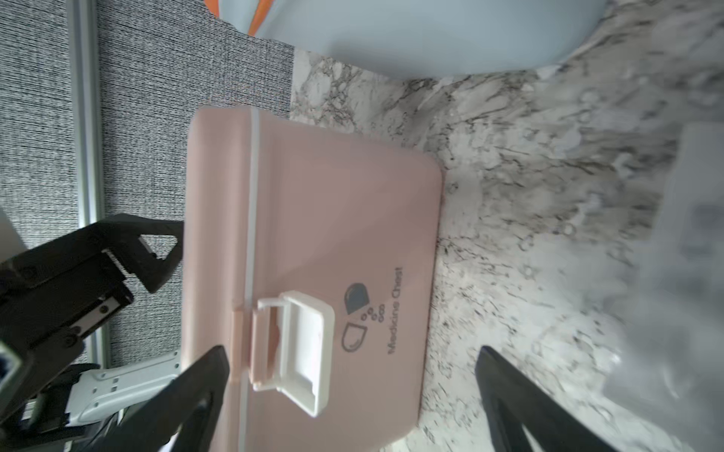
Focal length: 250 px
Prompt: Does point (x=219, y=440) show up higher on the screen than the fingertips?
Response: No.

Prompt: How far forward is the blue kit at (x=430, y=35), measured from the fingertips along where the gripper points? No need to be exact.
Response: Approximately 8 centimeters.

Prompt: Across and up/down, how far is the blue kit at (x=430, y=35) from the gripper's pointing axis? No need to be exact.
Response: Right 3 centimeters / up 11 centimeters.

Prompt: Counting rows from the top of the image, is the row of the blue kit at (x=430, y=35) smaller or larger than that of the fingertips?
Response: Smaller.

